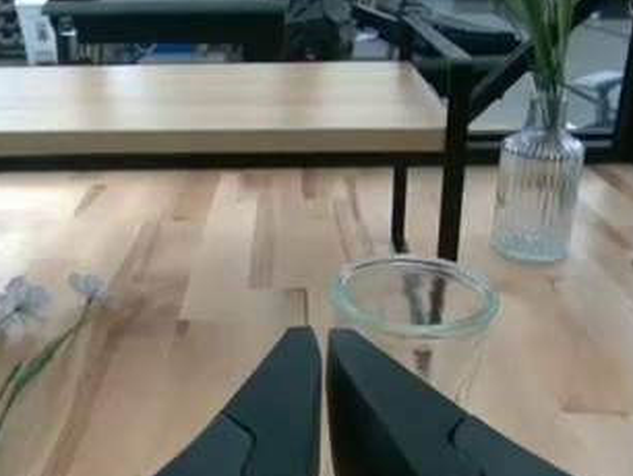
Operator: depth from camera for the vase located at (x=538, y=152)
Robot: Approximately 51.9 cm
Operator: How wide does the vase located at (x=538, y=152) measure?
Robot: Approximately 5.9 cm
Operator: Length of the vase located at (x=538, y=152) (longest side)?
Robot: Approximately 12.7 cm
